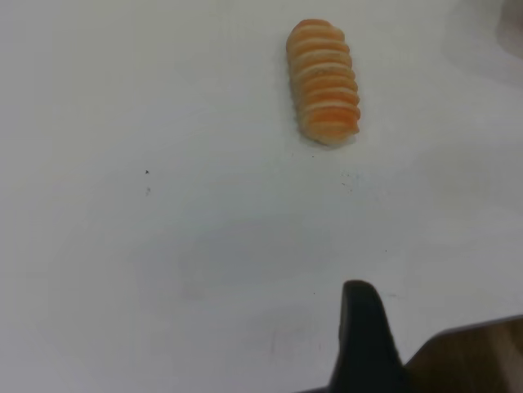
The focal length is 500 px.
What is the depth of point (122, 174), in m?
0.466
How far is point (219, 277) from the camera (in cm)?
41.0
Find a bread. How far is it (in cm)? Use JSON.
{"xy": [324, 85], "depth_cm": 46.7}
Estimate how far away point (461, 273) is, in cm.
40.9
